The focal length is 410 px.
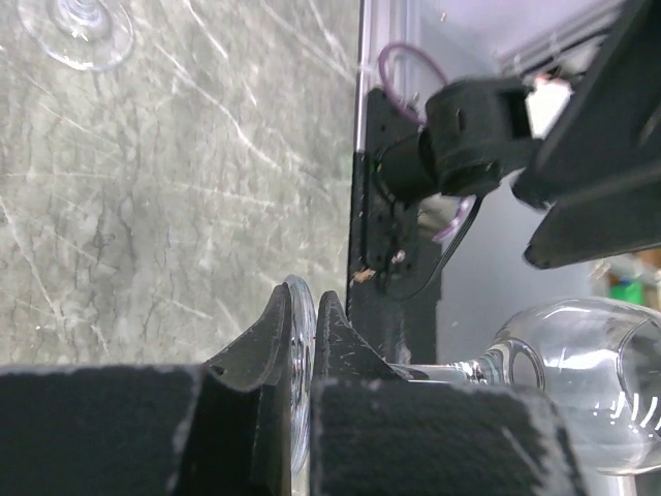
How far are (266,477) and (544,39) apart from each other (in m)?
0.697

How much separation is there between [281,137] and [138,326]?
19.5 centimetres

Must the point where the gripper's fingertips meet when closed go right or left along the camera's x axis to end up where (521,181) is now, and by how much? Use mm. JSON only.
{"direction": "right", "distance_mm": 68}

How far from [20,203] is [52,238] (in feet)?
0.086

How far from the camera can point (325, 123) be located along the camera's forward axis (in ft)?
1.285

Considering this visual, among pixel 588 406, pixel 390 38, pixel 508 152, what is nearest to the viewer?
pixel 588 406

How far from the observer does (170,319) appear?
0.275 meters

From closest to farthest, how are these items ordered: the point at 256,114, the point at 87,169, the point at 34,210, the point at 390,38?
the point at 34,210 < the point at 87,169 < the point at 256,114 < the point at 390,38

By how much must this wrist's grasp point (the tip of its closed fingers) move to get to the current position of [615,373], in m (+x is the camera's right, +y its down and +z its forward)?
(0.117, 0.030, 0.006)

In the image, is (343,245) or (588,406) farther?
(343,245)

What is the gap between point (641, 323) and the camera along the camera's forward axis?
0.161m

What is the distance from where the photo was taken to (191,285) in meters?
0.288

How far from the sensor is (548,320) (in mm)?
171

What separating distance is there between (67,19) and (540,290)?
595 mm

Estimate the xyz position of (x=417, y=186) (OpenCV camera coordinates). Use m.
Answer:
(0.082, -0.059, 0.376)

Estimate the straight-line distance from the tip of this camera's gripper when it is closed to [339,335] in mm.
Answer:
52

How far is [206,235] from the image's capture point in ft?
0.986

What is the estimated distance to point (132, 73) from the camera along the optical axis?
0.291 meters

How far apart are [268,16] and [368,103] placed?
0.128 metres

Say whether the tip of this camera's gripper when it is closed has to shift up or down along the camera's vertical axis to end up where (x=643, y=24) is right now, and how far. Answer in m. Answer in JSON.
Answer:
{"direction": "up", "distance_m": 0.085}

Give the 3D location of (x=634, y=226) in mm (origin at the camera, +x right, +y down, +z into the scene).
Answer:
(145, -11, 190)

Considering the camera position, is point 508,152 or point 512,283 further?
point 512,283

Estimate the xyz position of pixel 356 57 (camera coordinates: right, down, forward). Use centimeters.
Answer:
(3.0, -21.0, 43.7)

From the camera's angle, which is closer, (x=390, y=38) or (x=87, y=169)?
(x=87, y=169)

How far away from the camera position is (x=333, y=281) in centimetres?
36.1

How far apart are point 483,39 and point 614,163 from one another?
1.915ft

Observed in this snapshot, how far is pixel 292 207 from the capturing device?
35.1 cm
